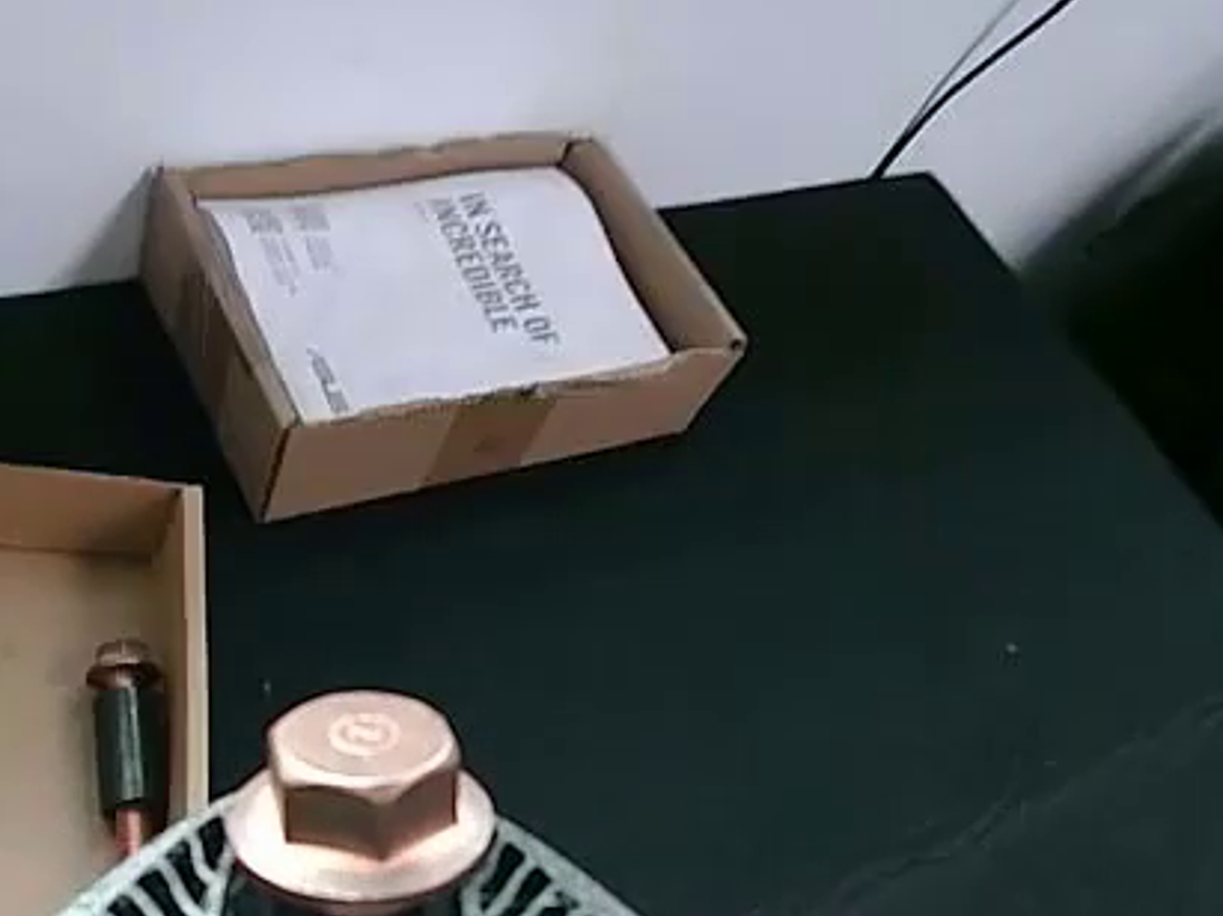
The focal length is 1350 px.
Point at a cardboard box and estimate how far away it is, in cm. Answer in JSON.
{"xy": [296, 465], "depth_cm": 45.8}
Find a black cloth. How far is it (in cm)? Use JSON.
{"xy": [885, 673], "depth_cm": 52.7}
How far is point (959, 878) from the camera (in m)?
0.484
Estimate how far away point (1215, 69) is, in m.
0.763
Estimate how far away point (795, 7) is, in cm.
55.8
